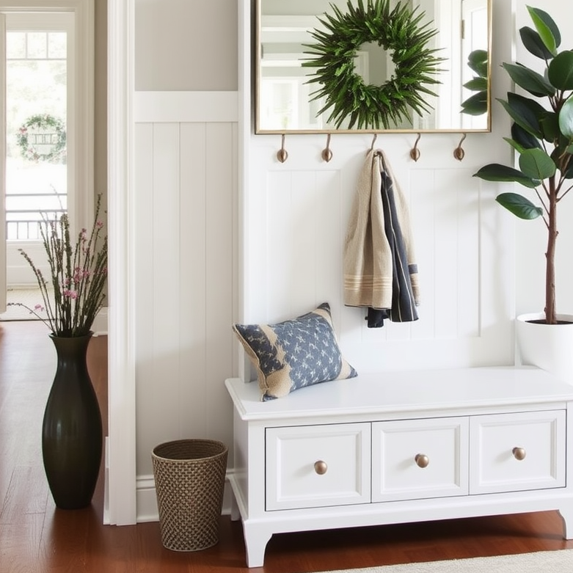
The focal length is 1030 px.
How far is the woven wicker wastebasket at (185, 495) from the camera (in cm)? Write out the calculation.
Opposite edges: (189, 439), (189, 552)
True size ≈ 35.8 cm
Size in the image = 552 − 439 = 113 px
Depth = focal length × true size ÷ size in the image = 1030 × 35.8 ÷ 113 = 326.3 cm
